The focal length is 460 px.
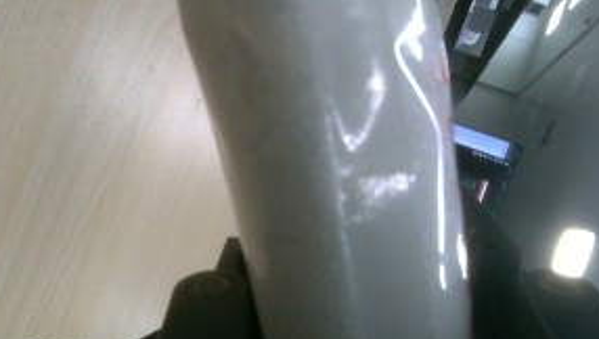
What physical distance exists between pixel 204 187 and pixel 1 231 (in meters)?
0.215

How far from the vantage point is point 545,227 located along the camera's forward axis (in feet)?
11.782

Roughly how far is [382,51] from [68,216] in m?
0.237

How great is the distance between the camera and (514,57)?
372.3 centimetres

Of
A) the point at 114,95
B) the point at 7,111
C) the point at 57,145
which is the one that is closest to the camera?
the point at 7,111

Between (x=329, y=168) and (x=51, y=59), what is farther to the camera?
(x=51, y=59)

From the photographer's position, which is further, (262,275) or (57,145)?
(57,145)

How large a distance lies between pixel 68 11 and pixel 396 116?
188mm

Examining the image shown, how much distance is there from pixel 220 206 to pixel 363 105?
1.417 feet

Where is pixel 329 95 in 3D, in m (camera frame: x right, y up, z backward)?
(0.004, 0.010, -0.061)

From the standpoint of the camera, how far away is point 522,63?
3.743m

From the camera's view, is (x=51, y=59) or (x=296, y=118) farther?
(x=51, y=59)

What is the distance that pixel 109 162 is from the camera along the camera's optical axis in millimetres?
268

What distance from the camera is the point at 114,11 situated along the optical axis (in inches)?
8.99

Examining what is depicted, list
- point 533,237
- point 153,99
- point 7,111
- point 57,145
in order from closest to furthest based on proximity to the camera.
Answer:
point 7,111, point 57,145, point 153,99, point 533,237

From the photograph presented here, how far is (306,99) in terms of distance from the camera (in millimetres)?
61

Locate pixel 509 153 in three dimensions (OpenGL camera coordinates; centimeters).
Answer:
(170.9, 12.8, -363.4)

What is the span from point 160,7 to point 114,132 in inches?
2.98

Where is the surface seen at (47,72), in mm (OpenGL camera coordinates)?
(-110, 42, -202)

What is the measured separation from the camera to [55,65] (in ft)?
0.672

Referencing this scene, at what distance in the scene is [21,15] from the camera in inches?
7.13

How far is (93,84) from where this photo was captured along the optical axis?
0.763ft

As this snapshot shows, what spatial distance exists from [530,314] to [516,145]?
409.0cm
